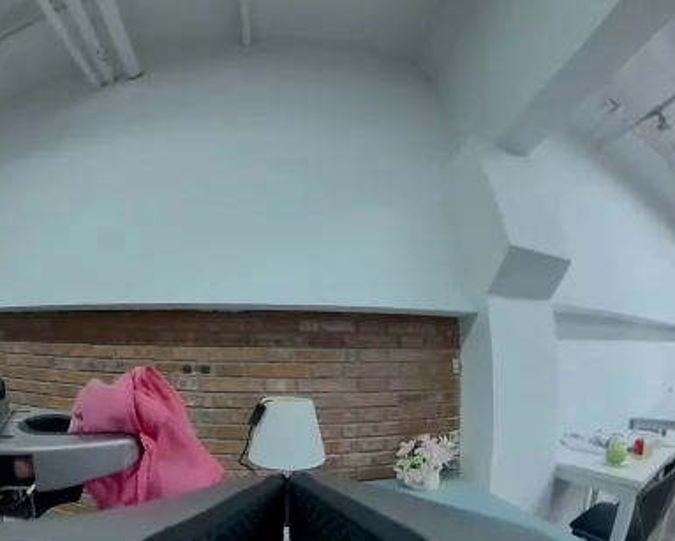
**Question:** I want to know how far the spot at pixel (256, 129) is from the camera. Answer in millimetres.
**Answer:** 1074

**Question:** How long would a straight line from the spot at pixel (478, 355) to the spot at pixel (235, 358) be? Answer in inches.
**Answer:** 36.7

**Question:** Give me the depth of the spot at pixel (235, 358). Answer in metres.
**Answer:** 0.862

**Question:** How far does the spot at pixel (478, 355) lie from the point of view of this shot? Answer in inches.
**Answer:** 38.2

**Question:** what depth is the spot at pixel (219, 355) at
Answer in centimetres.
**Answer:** 85.3

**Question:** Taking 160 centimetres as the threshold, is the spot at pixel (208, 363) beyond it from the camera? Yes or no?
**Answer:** No

